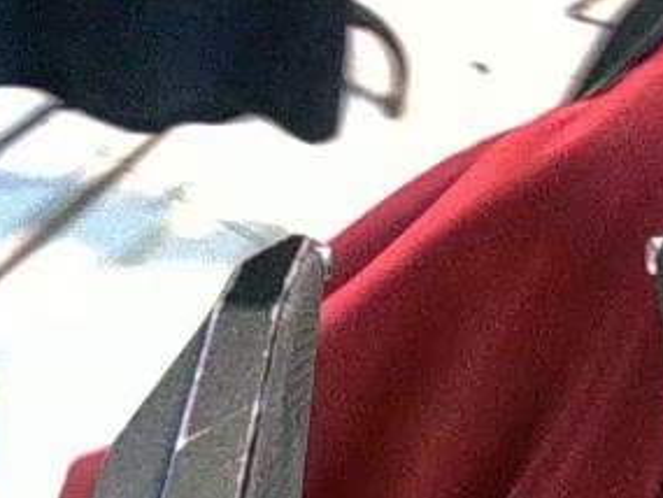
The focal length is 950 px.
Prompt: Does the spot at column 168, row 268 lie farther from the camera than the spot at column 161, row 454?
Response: Yes

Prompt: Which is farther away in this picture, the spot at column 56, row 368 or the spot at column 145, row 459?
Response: It would be the spot at column 56, row 368.

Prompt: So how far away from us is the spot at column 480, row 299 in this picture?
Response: Close to 12.4 cm.

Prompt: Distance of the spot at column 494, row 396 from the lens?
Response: 12.8 cm from the camera.

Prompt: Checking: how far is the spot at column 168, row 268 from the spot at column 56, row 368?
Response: ~15.9 cm

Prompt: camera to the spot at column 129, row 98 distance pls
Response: Roughly 84.8 cm.

